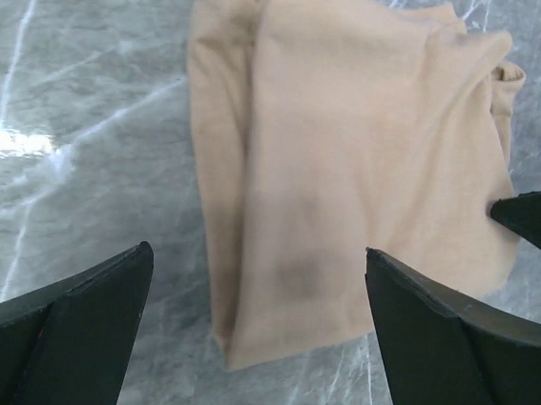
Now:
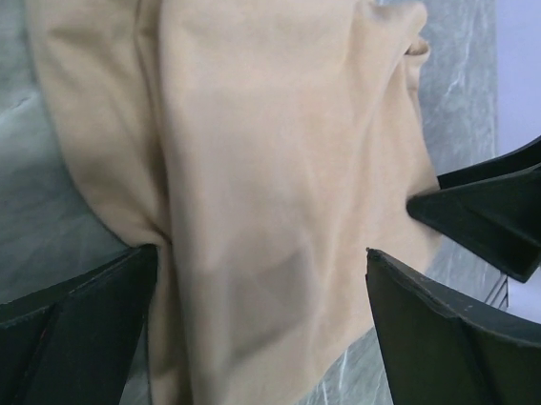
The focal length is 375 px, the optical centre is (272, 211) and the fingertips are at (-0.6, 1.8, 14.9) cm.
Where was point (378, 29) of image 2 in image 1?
[451, 52]
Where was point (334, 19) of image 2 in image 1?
[405, 41]
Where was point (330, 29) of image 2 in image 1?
[400, 49]
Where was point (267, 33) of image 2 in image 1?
[338, 48]
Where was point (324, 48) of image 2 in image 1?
[397, 64]
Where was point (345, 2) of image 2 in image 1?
[418, 29]
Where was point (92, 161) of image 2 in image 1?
[206, 123]
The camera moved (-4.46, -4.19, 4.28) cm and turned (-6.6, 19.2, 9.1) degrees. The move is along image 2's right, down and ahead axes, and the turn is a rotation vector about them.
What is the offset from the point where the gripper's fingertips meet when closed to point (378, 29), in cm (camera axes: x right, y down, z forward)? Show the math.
In image 1: (451, 52)
Lens distortion: small
Without the rotation = (451, 52) rotated by (6.6, -19.2, -9.1) degrees = (291, -2)
Disparity in x = 291 − 378 = -87 px
Pixels from centre = 291 − 272 = 19 px
Depth = (focal length × move right − pixels from centre × move ahead) / disparity = (375 × (-4.46) − 19 × 4.28) / (-87) = (-1672.5 − 81.32) / (-87) = -1753.82 / (-87) = 20.2 cm
Right of the camera = (x − centre x) × depth / focal length = (378 − 272) × 20.2 / 375 = 5.7 cm
Down from the camera = (y − centre y) × depth / focal length = (29 − 211) × 20.2 / 375 = -9.8 cm
Offset = (right, down, depth) − fingertips = (5.7, -9.8, 20.2) − (-0.6, 1.8, 14.9) = (6.3, -11.6, 5.3) cm
Is that point where the fingertips would close? no
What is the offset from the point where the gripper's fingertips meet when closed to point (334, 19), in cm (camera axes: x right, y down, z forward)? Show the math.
In image 1: (405, 41)
Lens distortion: small
Without the rotation = (405, 41) rotated by (6.6, -19.2, -9.1) degrees = (247, -14)
Disparity in x = 247 − 334 = -87 px
Pixels from centre = 247 − 272 = -25 px
Depth = (focal length × move right − pixels from centre × move ahead) / disparity = (375 × (-4.46) − (-25) × 4.28) / (-87) = (-1672.5 − (-107)) / (-87) = -1565.5 / (-87) = 18.0 cm
Right of the camera = (x − centre x) × depth / focal length = (334 − 272) × 18.0 / 375 = 3.0 cm
Down from the camera = (y − centre y) × depth / focal length = (19 − 211) × 18.0 / 375 = -9.2 cm
Offset = (right, down, depth) − fingertips = (3.0, -9.2, 18.0) − (-0.6, 1.8, 14.9) = (3.6, -11.0, 3.1) cm
Is that point where the fingertips would close? no
